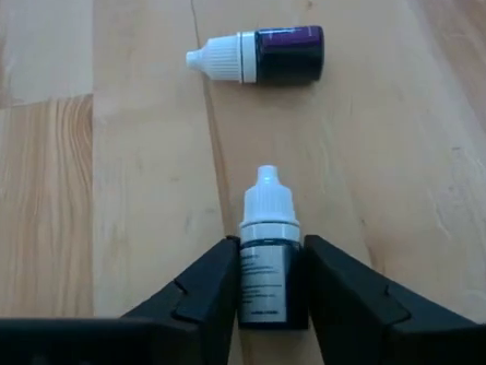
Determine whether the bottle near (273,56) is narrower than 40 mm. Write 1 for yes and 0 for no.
1

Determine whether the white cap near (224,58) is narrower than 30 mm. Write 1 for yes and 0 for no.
1

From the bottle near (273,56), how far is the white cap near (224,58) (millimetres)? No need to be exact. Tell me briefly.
Around 17 mm.

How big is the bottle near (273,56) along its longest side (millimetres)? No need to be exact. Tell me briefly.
Looks like 49 mm.

